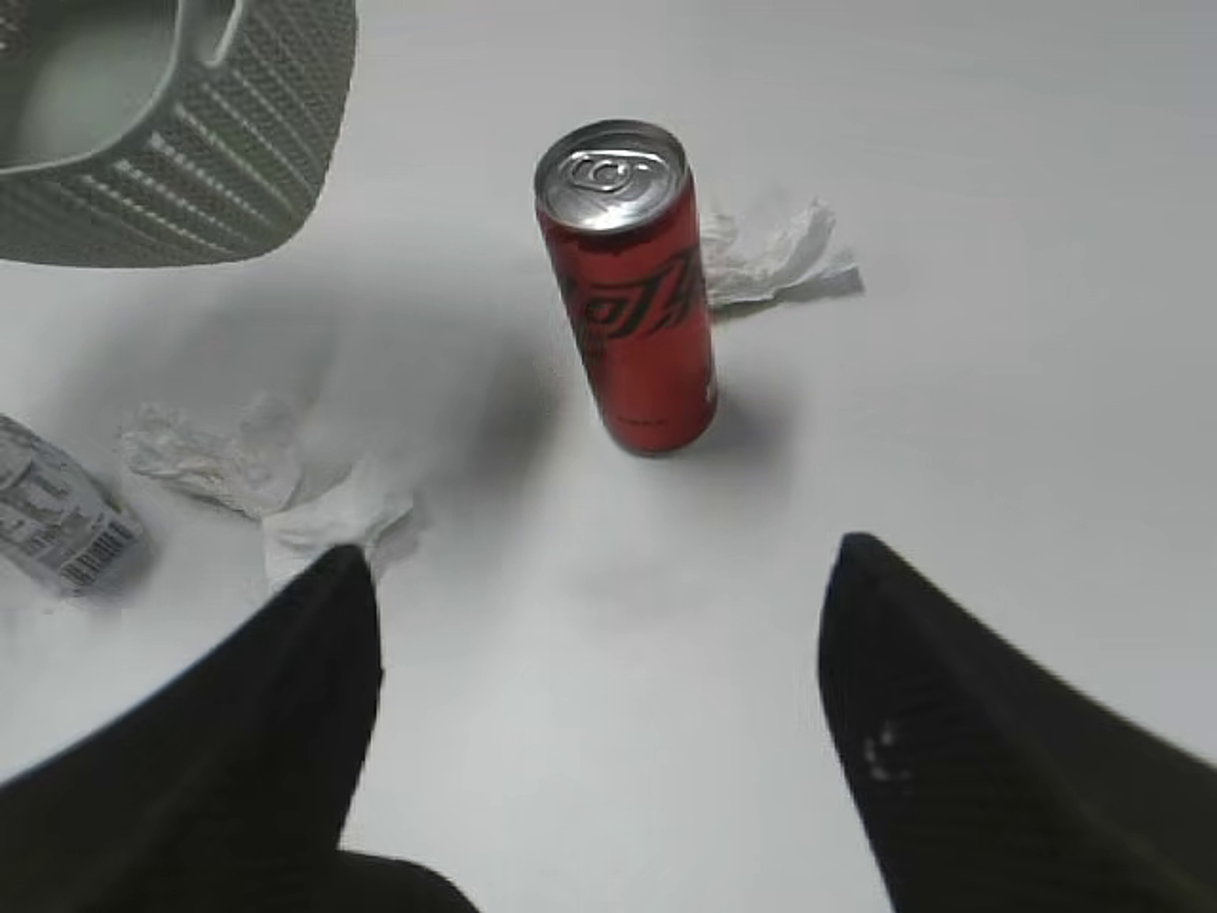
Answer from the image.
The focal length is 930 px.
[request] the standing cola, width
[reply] 5.3cm
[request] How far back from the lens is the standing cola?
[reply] 32.0cm
